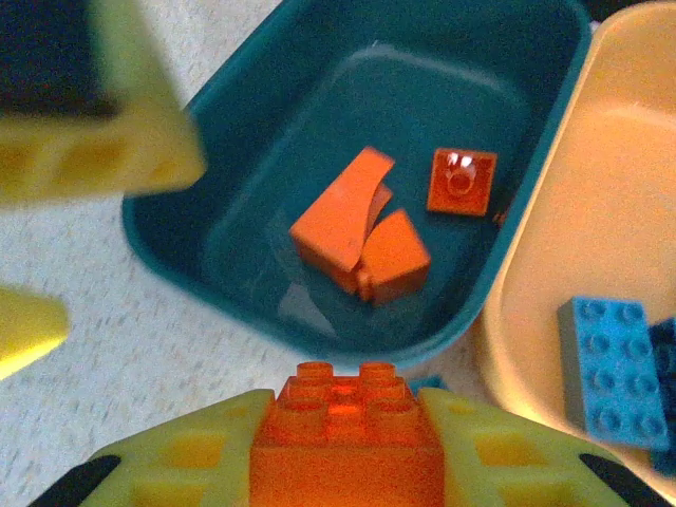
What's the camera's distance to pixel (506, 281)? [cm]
21.8 cm

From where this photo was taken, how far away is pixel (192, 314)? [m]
0.227 m

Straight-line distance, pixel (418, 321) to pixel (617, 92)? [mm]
191 mm

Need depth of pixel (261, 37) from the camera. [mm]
228 mm

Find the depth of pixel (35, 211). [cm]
26.4 cm

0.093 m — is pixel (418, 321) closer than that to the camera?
no

